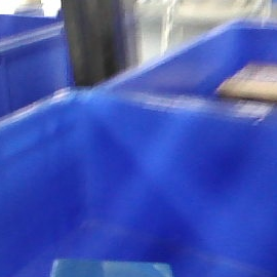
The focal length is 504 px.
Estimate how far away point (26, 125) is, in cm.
47.4
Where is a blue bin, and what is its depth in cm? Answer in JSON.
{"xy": [241, 193], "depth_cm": 49.5}
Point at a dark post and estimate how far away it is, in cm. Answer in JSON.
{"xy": [94, 24], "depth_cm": 78.2}
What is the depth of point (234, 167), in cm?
48.7
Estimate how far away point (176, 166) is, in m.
0.526
